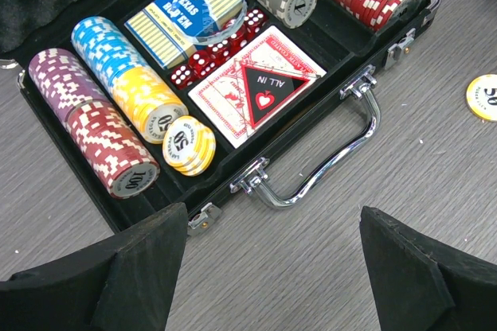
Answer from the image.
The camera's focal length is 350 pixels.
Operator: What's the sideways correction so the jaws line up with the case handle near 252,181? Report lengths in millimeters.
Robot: Left: 15 mm.
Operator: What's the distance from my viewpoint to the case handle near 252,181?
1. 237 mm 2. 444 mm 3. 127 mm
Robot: 1.
